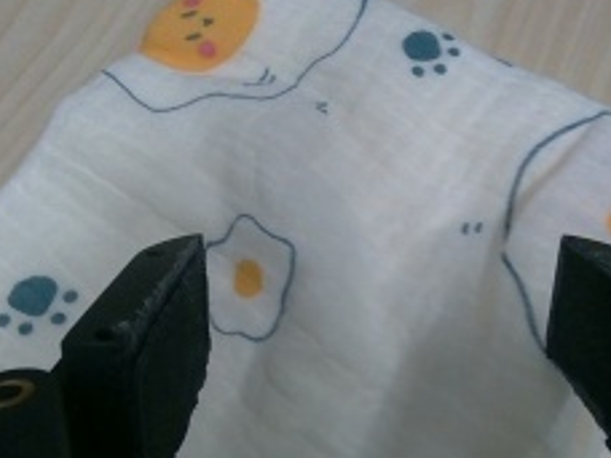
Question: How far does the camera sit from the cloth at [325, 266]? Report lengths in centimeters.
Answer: 14.1 cm

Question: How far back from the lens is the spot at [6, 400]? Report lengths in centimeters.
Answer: 6.7 cm

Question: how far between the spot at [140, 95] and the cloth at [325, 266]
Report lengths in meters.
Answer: 0.073 m

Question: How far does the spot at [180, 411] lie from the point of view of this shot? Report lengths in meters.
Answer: 0.085 m

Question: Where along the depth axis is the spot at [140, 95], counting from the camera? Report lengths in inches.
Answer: 6.5 in

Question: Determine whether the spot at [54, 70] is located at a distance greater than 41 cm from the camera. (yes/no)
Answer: no

